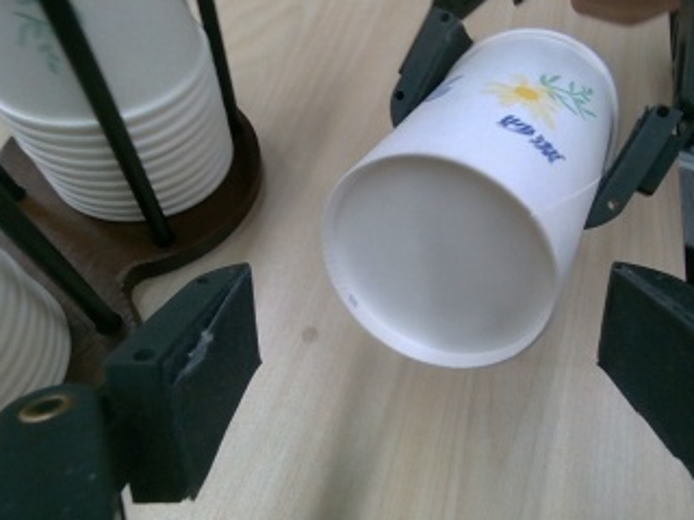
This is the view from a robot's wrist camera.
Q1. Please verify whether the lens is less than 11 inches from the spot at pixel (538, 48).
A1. yep

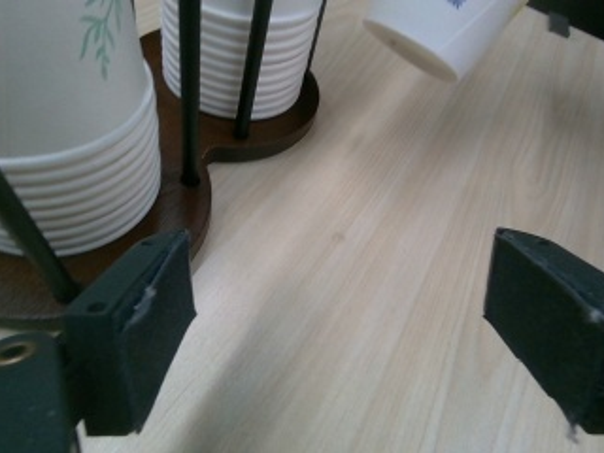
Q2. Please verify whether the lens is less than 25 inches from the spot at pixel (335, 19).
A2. yep

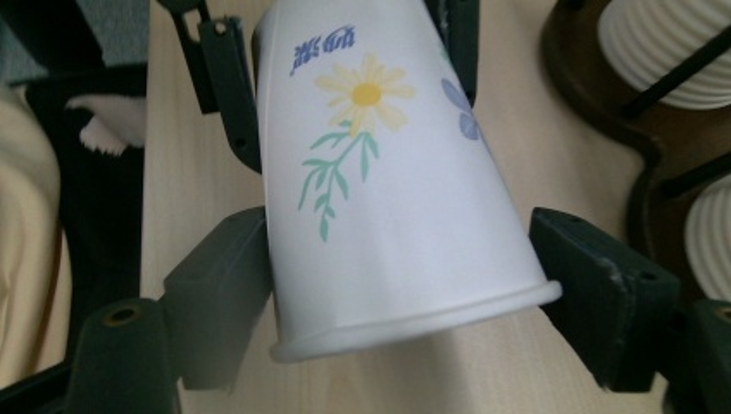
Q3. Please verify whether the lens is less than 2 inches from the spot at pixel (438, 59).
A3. nope

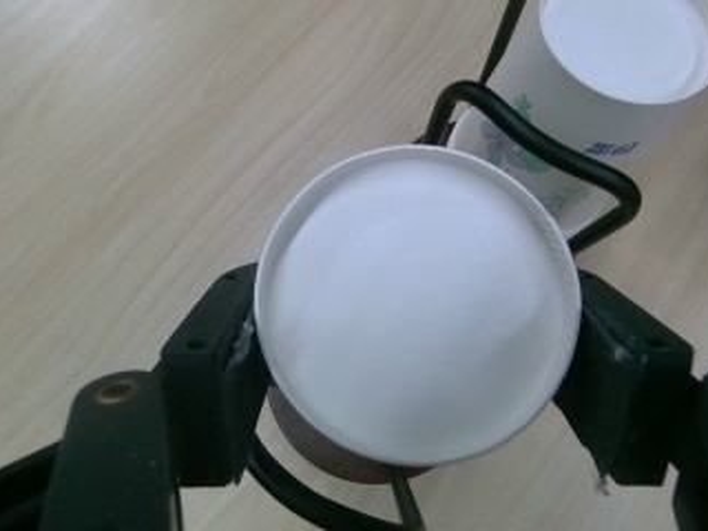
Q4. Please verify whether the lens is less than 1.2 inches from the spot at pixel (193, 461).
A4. nope

